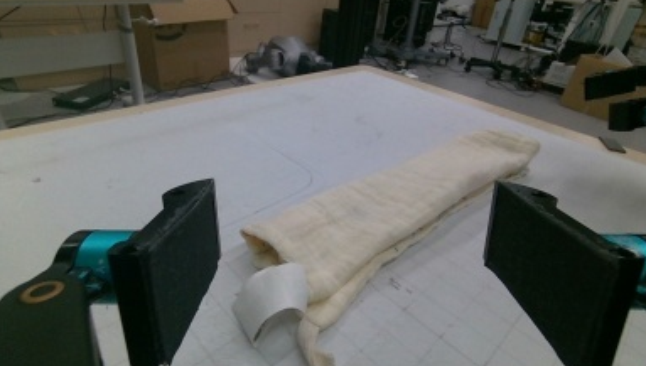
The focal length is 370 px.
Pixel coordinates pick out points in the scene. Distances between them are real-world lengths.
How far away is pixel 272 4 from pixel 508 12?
2.113m

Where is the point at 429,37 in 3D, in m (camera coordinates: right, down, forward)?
(1.158, -1.584, 4.007)

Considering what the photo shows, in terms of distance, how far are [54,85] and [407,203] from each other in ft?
8.417

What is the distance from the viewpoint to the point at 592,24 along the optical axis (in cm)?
312.1

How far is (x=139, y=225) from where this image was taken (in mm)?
252

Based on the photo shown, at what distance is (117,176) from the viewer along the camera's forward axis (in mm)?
301

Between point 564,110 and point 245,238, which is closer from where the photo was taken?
point 245,238

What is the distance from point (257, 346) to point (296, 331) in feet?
0.071

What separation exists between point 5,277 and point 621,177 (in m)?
0.534

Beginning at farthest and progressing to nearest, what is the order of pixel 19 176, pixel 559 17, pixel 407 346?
pixel 559 17 > pixel 19 176 > pixel 407 346

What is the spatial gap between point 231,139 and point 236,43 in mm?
2760

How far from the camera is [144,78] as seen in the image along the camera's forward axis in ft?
7.618

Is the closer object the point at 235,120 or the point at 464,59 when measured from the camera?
the point at 235,120

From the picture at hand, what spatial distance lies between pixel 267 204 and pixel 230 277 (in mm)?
78

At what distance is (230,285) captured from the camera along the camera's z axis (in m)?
0.215

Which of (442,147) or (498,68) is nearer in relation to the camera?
(442,147)

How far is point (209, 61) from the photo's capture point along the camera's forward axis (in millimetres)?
2413

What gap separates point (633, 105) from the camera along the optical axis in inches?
11.27

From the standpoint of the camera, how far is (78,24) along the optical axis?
200.9 cm

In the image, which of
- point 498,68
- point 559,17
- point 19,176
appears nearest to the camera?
point 19,176

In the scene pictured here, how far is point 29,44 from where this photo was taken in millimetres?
1466

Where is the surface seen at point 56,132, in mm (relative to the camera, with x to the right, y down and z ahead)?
(-262, -50, 354)

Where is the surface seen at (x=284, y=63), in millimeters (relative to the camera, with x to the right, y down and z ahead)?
(-266, -818, 2501)
